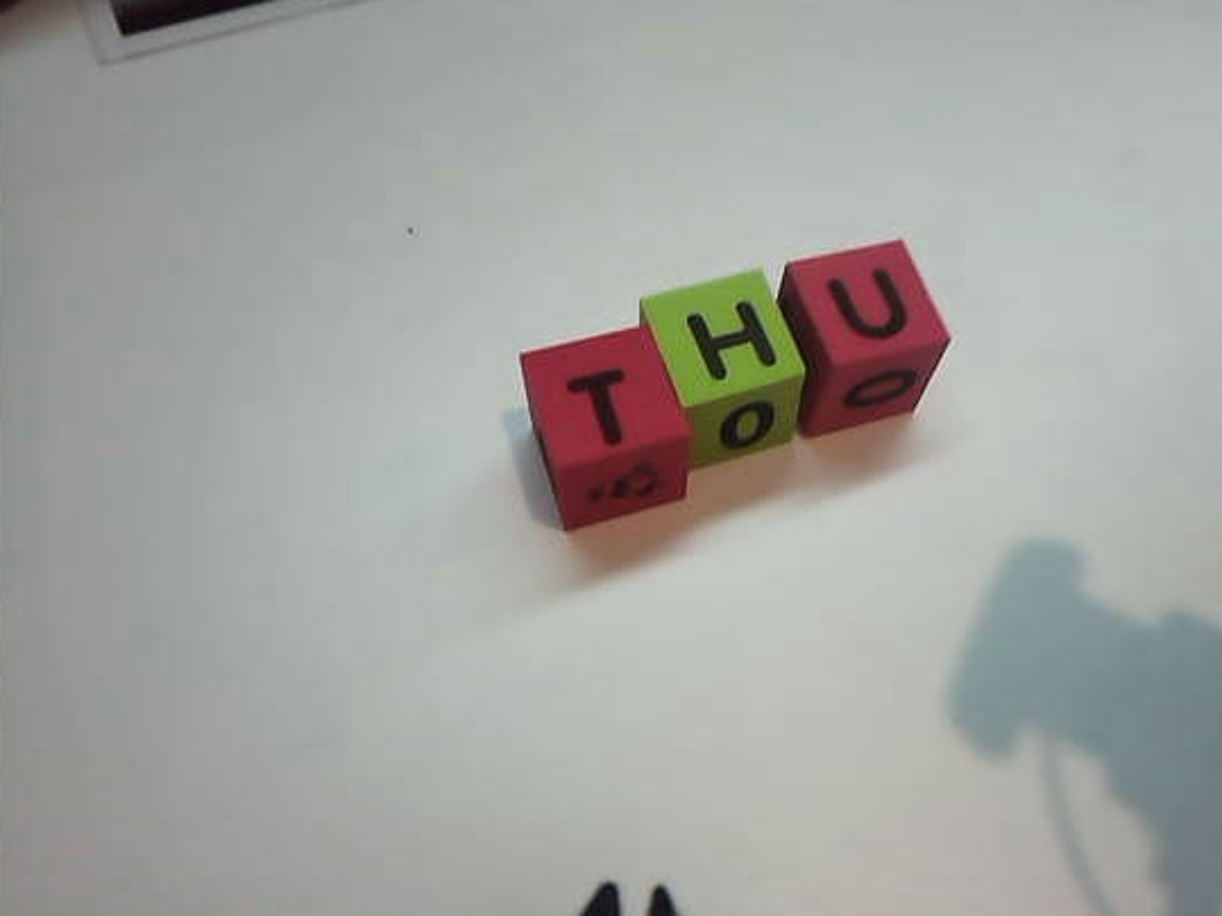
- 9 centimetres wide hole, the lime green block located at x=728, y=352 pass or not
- yes
